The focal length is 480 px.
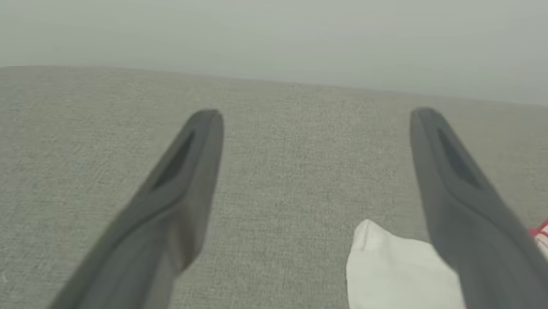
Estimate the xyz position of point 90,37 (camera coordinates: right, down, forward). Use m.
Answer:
(-0.242, -0.156, 0.644)

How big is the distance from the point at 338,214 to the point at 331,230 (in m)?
0.015

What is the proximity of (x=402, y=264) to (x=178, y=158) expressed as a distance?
218 millimetres

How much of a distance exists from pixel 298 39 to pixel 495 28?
0.841ft

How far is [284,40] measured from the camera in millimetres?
613

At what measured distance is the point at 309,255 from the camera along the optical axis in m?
0.287

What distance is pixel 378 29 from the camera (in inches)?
23.21

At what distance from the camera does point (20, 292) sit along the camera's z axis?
0.266 m

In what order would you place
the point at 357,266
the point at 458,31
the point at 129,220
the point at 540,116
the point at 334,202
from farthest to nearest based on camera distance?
the point at 458,31 → the point at 540,116 → the point at 334,202 → the point at 357,266 → the point at 129,220

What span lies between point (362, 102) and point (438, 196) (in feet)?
1.205

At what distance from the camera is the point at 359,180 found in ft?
1.121

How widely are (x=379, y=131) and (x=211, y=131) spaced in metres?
0.319

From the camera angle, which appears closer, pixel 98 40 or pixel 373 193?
pixel 373 193

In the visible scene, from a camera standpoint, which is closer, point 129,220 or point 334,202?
point 129,220

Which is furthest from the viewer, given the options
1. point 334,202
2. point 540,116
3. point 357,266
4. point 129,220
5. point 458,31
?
point 458,31

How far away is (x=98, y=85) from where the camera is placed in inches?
17.92

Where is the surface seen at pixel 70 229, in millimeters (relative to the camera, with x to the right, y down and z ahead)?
(-119, 43, 301)

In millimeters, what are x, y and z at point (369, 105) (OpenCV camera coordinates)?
(88, -46, 437)

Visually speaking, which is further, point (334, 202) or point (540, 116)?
point (540, 116)

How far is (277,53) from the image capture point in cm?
62.6

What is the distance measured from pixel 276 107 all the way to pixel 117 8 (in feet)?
1.013

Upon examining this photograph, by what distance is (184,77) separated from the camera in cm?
48.3

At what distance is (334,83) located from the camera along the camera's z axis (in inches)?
25.20
